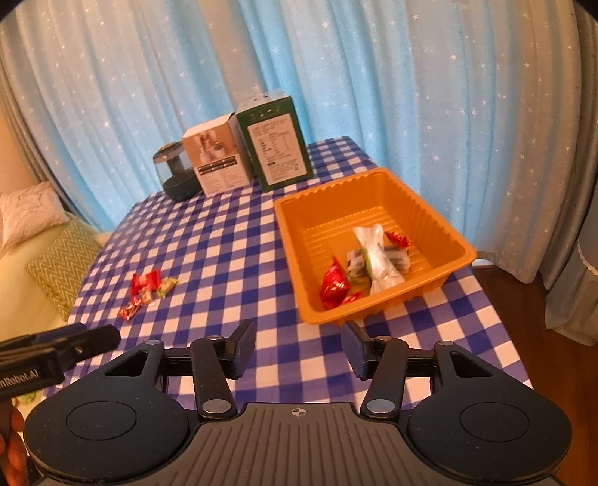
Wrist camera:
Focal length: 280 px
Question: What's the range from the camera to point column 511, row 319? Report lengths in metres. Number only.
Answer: 0.948

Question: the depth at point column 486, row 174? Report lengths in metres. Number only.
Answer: 0.825

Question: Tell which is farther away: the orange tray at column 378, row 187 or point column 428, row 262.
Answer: orange tray at column 378, row 187

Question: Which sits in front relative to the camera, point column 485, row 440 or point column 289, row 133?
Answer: point column 485, row 440

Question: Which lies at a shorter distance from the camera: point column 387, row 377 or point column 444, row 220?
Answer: point column 387, row 377

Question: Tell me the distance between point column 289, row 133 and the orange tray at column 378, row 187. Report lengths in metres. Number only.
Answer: 0.228

